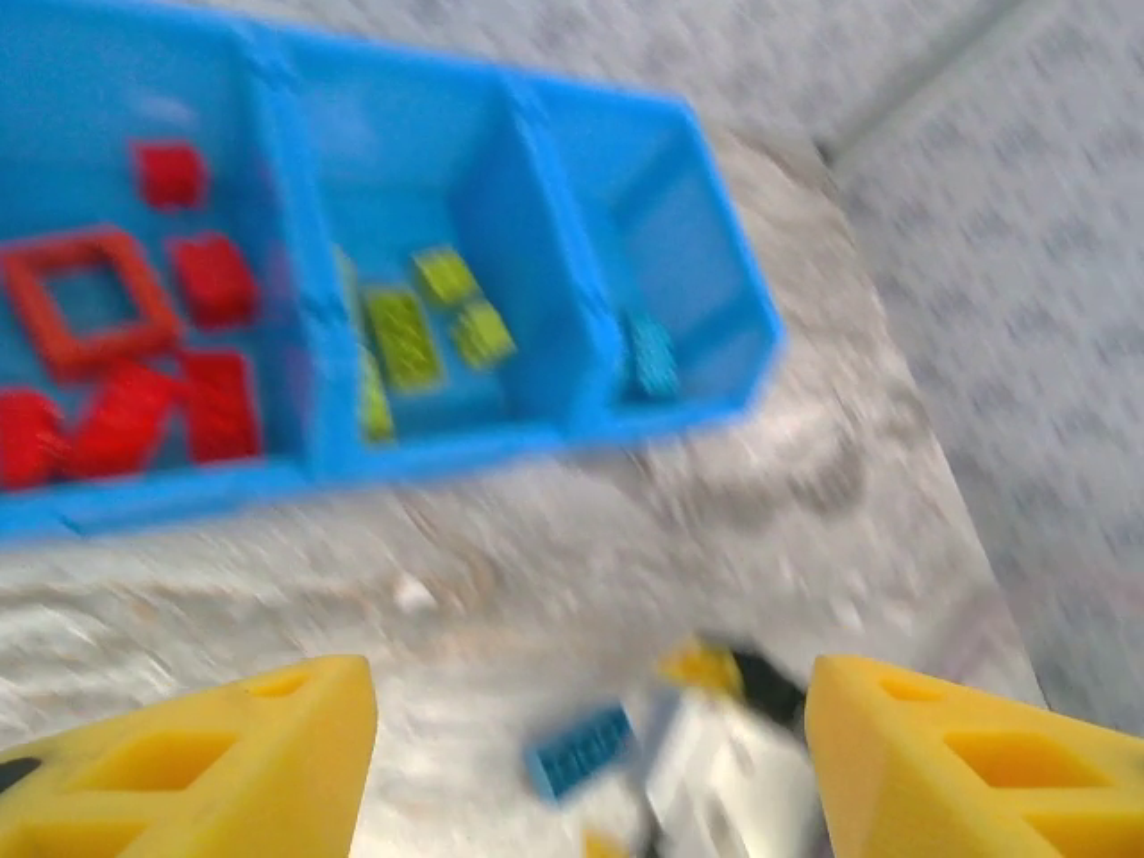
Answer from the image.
Give your best guess for how wide the light blue lego is.
[A] 3.1 cm
[B] 4.8 cm
Answer: A
What does the light blue lego measure lengthwise?
[A] 4.7 cm
[B] 9.7 cm
[C] 6.7 cm
[D] 3.2 cm
Answer: C
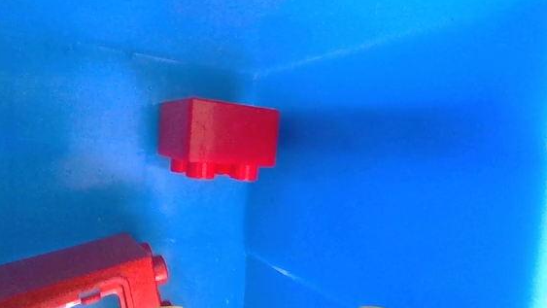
Give your best guess for how wide the small red brick is.
[A] 0.6 cm
[B] 1.2 cm
[C] 2.4 cm
[D] 0.3 cm
Answer: C
What does the small red brick measure lengthwise?
[A] 2.9 cm
[B] 4.1 cm
[C] 5.7 cm
[D] 8.0 cm
Answer: B
